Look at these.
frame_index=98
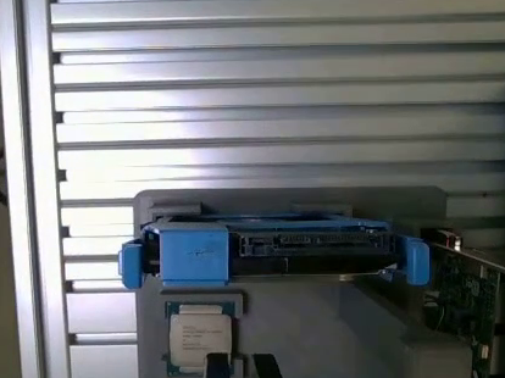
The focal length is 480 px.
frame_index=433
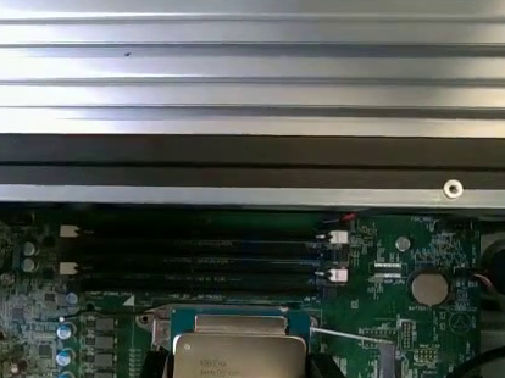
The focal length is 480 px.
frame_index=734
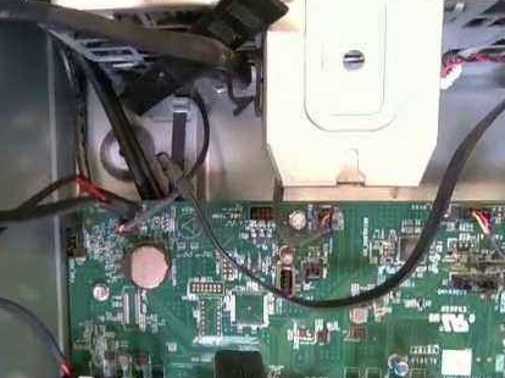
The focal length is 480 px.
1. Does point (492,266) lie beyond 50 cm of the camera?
No.
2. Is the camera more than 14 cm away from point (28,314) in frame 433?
Yes.
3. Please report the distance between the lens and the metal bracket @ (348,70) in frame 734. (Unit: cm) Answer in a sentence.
The depth of the metal bracket @ (348,70) in frame 734 is 14.3 cm.
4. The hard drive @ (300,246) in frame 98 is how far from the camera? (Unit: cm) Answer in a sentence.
The hard drive @ (300,246) in frame 98 has a depth from the camera of 18.6 cm.
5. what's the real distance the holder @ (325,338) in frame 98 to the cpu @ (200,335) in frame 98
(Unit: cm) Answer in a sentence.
In the real scene, the holder @ (325,338) in frame 98 and the cpu @ (200,335) in frame 98 are separated by 9.0 cm, point to point.
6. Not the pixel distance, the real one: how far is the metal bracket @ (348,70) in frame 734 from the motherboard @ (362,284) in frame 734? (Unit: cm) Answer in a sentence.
As the crow flies, the metal bracket @ (348,70) in frame 734 to the motherboard @ (362,284) in frame 734 is 11.6 cm.
